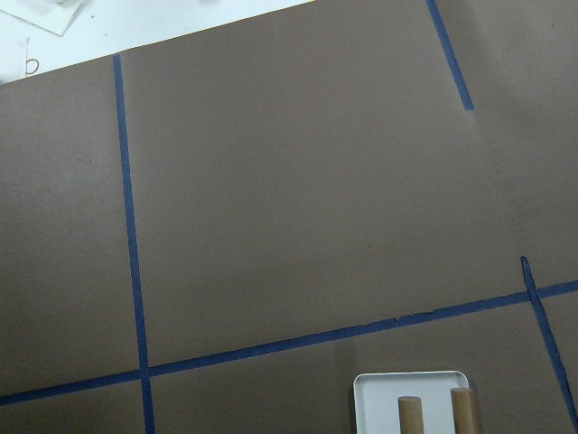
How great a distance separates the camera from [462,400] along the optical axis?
0.30 metres

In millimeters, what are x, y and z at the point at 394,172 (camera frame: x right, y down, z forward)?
(115, -52, 460)

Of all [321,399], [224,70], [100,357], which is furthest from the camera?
[224,70]

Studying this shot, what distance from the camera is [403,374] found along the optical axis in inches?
15.98

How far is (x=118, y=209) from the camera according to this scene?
0.49 metres

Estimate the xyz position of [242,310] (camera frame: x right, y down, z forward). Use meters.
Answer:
(-0.050, 0.096, 0.444)

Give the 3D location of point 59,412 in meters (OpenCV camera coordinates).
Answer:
(-0.243, 0.204, 0.442)

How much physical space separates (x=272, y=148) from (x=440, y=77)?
0.21m

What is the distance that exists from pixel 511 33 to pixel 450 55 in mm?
75

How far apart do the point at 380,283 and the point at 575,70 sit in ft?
1.05

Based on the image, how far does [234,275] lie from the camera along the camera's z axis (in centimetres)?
45.5

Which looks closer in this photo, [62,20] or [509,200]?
[509,200]

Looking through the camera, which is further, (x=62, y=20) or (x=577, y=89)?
(x=62, y=20)

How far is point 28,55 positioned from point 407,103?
617 millimetres

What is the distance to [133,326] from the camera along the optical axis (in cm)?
45.5

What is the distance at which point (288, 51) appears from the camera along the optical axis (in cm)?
51.8

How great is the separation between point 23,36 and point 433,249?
28.95 inches

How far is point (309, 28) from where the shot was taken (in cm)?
52.2

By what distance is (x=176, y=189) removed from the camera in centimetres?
49.0

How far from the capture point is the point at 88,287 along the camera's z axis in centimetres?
47.4

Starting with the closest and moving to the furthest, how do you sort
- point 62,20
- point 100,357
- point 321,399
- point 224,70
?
point 321,399, point 100,357, point 224,70, point 62,20

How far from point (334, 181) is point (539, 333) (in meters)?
0.25

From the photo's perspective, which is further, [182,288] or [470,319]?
[182,288]
